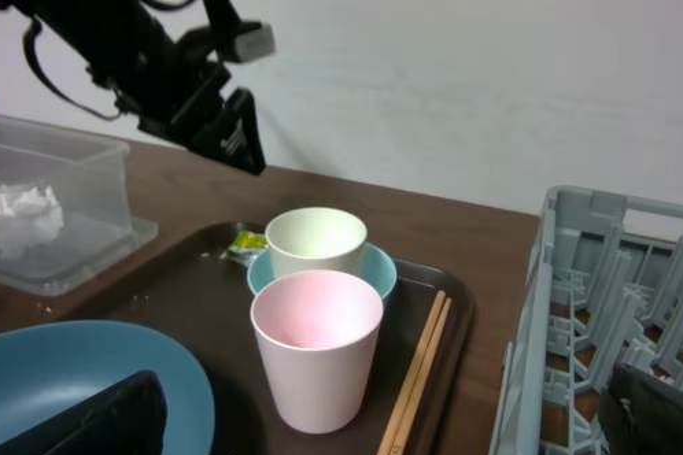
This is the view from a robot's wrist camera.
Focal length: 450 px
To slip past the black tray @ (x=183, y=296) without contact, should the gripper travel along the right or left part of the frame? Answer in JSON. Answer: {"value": "right"}
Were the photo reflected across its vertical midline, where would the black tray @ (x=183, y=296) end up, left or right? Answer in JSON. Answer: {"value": "right"}
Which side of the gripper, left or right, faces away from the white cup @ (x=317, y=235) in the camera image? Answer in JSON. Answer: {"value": "right"}
